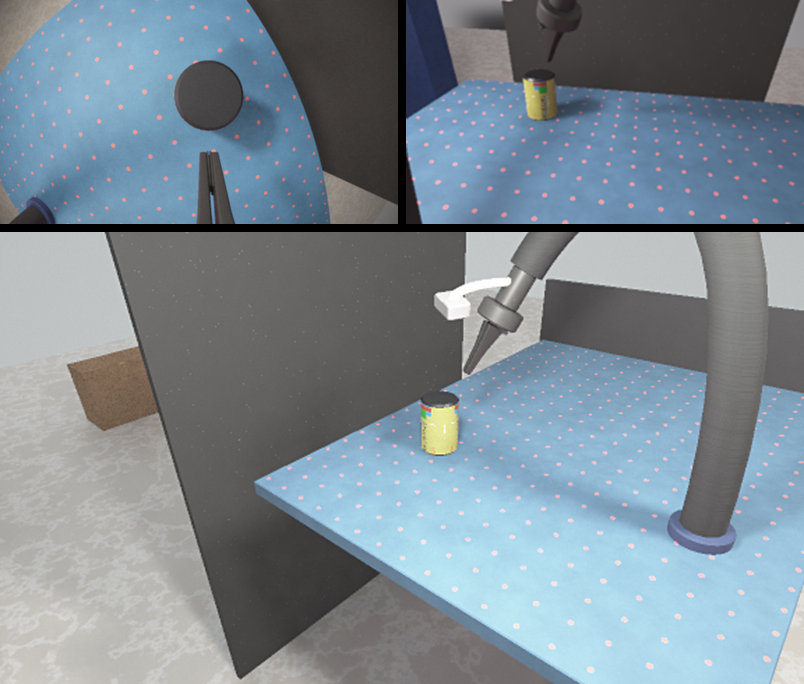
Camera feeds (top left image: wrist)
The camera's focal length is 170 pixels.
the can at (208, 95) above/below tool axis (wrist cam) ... Up by 0.019 m
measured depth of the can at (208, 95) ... 0.171 m
